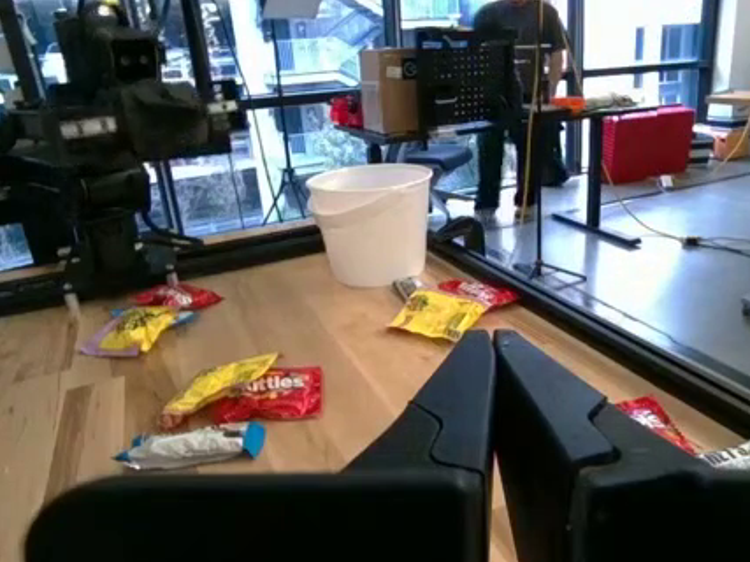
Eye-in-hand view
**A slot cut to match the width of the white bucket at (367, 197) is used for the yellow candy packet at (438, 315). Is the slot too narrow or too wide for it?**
too wide

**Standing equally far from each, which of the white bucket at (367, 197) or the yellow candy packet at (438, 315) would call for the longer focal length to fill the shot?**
the yellow candy packet

